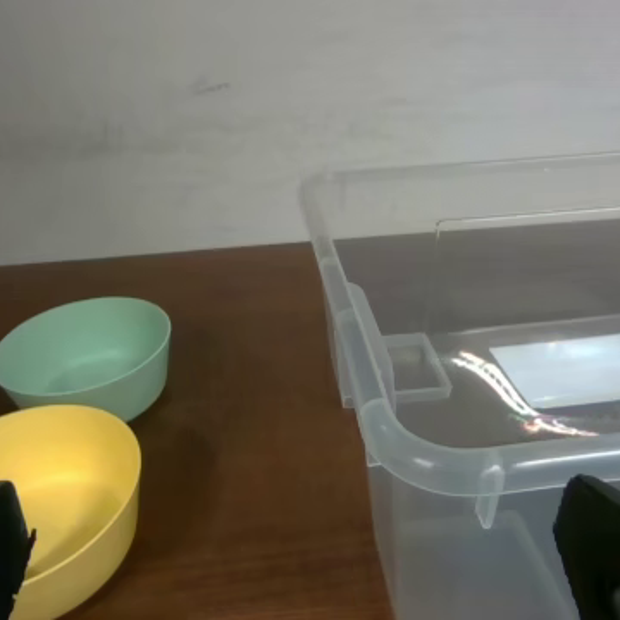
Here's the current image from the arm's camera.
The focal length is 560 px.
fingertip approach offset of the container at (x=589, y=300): 325 millimetres
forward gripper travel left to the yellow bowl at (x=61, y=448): 179 millimetres
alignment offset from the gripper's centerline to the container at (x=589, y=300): 228 millimetres to the right / 112 millimetres down
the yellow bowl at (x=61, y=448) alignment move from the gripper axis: 135 millimetres to the left / 137 millimetres down
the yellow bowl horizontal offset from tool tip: 135 millimetres to the left
